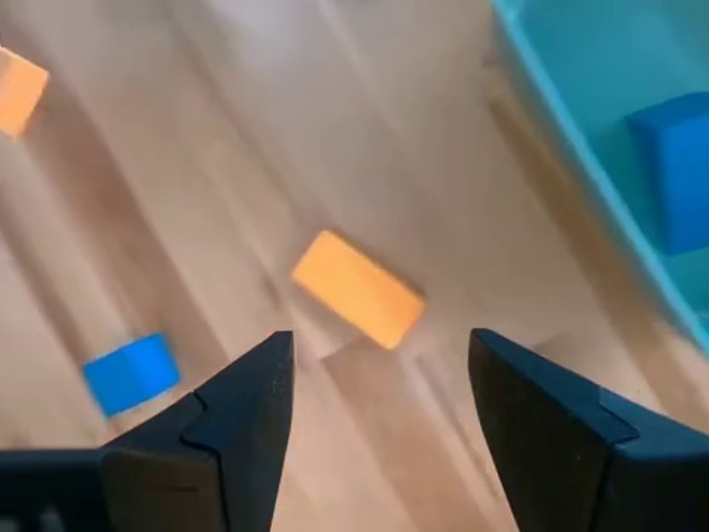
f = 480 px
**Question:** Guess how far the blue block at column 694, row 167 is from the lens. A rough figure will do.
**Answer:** 200 mm

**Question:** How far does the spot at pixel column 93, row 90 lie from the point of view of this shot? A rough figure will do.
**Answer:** 255 mm

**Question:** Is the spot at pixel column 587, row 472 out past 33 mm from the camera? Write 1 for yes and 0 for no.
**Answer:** 1

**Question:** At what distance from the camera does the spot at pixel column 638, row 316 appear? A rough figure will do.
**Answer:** 231 mm

